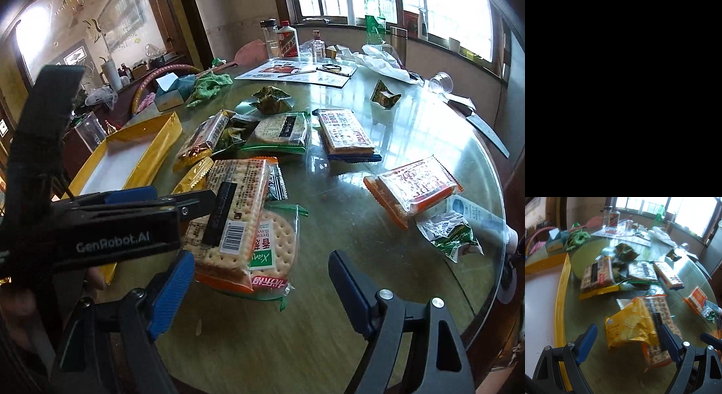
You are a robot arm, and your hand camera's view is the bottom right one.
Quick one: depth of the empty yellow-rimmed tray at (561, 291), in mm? 147
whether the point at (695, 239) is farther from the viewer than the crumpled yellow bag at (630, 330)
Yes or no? yes
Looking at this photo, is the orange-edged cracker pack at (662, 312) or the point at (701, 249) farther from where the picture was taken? point at (701, 249)
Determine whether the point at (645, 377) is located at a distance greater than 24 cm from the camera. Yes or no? no
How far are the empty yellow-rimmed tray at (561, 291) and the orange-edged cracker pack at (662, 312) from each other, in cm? 18.1
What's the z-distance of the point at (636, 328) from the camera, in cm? 10.3
